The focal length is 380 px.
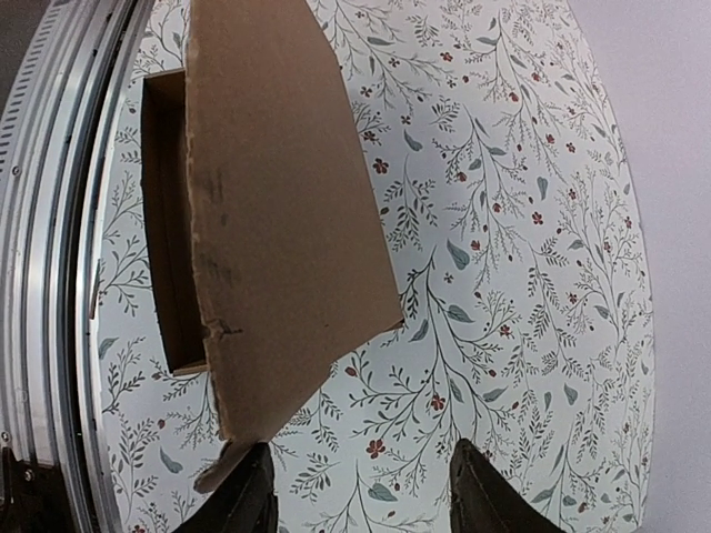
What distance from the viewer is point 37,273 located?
0.279 metres

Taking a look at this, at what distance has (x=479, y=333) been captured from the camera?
0.373 m

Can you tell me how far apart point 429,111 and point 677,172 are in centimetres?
38.1

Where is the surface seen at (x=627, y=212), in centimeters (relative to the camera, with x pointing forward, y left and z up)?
(46.6, -40.5, 7.7)

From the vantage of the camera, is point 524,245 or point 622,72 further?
point 622,72

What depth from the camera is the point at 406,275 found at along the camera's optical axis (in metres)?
0.365

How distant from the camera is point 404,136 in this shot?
0.392 m

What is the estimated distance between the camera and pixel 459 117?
416mm

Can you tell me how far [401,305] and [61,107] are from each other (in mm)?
431

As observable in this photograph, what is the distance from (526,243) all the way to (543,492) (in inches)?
11.94

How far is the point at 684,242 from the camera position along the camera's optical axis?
39.6cm

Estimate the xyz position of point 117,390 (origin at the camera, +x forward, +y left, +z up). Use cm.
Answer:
(28.3, 21.7, -11.4)

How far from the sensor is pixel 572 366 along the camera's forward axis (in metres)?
0.396

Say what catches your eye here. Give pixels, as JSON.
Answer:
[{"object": "lid", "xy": [267, 222]}]

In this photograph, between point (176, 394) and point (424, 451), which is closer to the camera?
point (176, 394)

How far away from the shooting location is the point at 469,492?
7.4 cm

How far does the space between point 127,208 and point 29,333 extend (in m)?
0.162

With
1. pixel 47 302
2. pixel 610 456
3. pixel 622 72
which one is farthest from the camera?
pixel 622 72
